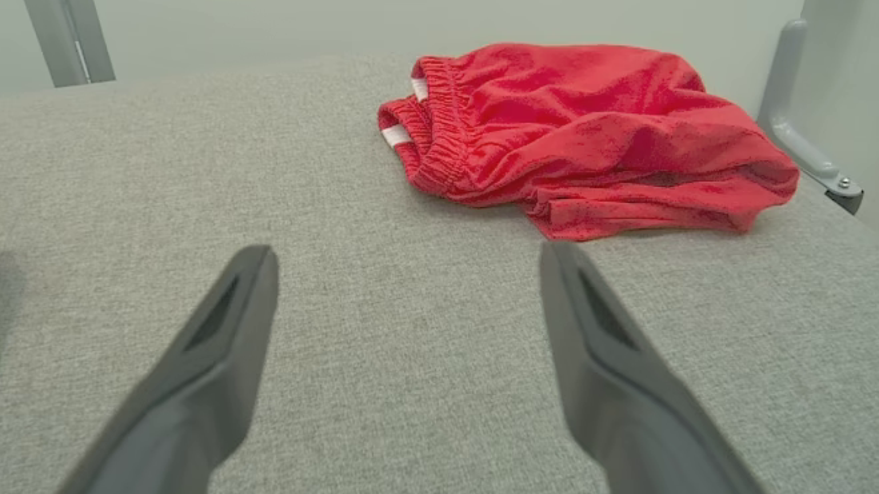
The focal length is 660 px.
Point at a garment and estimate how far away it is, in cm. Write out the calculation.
Pixel: (582, 130)
Edge pixels: (385, 139), (772, 145)
Size in the image = √((772 − 385)² + (145 − 139)²) = 387 px
True size ≈ 19.3 cm
Depth = focal length × true size / size in the image = 660 × 19.3 / 387 = 32.9 cm
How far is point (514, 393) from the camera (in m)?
0.238
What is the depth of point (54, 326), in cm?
26.6
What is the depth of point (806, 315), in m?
0.269
